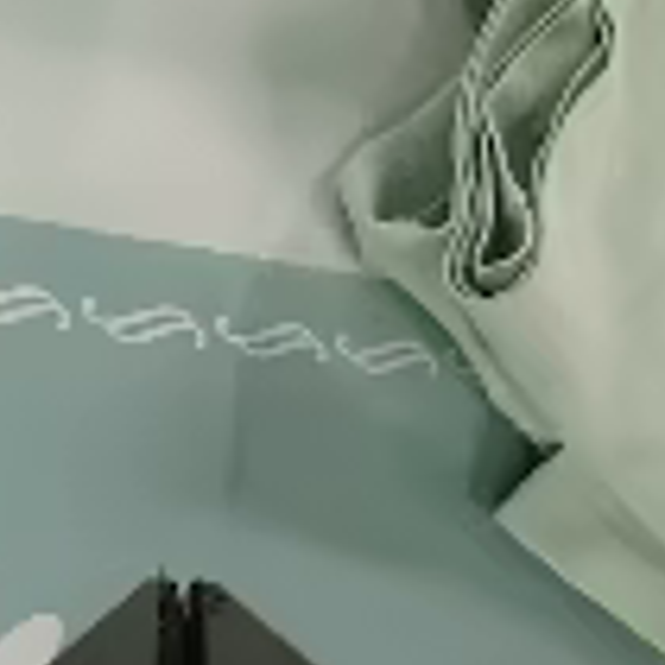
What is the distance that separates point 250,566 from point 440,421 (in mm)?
66

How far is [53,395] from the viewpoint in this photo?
1.077 ft

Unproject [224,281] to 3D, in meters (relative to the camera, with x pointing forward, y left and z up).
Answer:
(0.354, 0.025, 0.012)

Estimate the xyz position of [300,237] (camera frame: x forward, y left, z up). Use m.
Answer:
(0.366, 0.008, 0.023)

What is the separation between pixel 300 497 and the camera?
0.37m

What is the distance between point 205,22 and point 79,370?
0.280 ft

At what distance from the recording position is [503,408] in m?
0.40

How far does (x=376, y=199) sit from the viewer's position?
0.38m

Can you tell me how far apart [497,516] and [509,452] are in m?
0.02

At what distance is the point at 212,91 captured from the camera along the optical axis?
0.35 m

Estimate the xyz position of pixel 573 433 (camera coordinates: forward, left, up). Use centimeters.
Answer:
(41.8, -6.5, -2.8)

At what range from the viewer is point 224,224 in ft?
1.16

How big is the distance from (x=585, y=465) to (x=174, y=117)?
0.509 ft

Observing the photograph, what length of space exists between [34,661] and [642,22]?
240 millimetres

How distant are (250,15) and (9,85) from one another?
0.06 m

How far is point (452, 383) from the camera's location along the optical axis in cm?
39.4

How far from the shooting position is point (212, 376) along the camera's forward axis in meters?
0.35

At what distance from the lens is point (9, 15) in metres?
0.32
